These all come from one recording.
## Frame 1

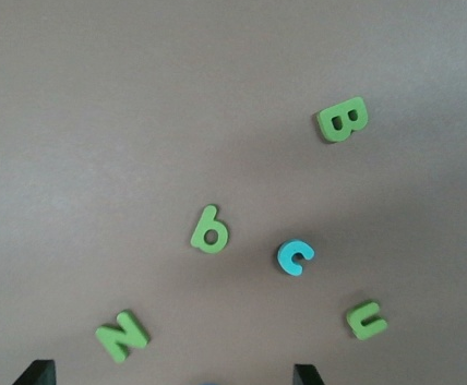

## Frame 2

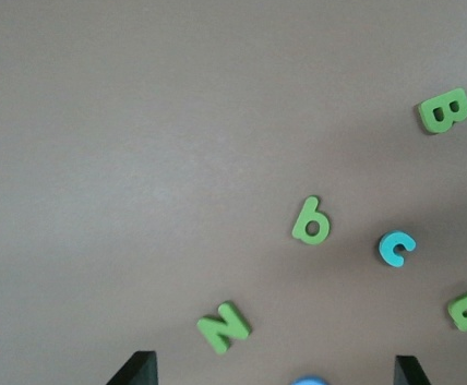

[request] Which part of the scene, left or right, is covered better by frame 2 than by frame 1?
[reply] left
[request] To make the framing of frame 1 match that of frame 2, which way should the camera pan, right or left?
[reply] left
